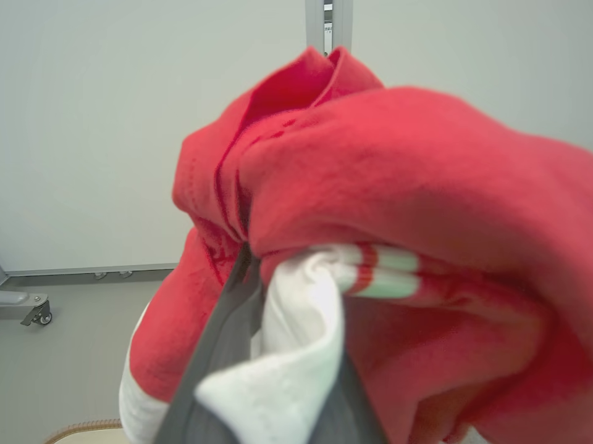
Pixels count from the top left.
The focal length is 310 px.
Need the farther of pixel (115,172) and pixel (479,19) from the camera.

pixel (115,172)

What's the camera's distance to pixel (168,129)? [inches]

26.9

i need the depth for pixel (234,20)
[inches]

23.5

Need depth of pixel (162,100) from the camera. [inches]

25.7

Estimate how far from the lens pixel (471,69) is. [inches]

26.0

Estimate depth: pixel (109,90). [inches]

24.9

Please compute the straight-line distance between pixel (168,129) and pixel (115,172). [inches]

7.3

